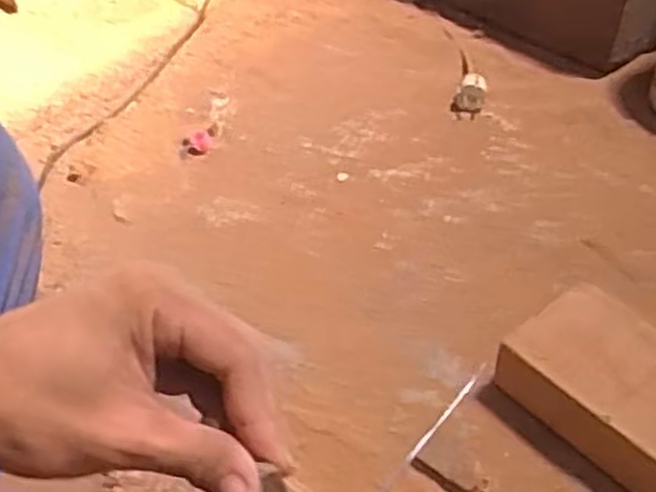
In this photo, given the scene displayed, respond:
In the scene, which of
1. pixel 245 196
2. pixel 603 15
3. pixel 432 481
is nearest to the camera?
pixel 432 481

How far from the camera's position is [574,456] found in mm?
633

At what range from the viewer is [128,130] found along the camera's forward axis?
1.065 metres

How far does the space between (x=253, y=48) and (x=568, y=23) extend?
44.0cm

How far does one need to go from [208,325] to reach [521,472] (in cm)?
43.7

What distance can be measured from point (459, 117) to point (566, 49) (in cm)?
20.7

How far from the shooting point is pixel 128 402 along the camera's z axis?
0.277 meters

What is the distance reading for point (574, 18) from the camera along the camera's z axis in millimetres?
1068

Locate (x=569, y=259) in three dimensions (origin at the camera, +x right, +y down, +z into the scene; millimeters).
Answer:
(247, 14, 813)

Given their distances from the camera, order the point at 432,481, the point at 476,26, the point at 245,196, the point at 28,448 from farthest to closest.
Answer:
the point at 476,26 → the point at 245,196 → the point at 432,481 → the point at 28,448

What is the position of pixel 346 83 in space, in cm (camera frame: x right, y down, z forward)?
(2.5, -21.7, 108.7)

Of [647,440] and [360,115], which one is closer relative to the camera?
[647,440]

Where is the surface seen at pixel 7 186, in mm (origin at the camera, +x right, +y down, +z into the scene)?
(-151, -28, 390)

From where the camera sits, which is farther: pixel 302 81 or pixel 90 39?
pixel 90 39

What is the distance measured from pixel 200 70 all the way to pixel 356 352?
567mm

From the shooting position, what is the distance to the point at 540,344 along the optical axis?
2.154 feet

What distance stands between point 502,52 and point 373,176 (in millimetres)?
336

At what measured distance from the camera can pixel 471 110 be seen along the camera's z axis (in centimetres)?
100.2

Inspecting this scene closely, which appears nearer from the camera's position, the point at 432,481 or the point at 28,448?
the point at 28,448

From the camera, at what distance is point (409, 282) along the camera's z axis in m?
0.810

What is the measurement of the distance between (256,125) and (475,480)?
1.894 feet

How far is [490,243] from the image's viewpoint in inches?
33.16

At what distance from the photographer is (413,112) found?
39.91 inches
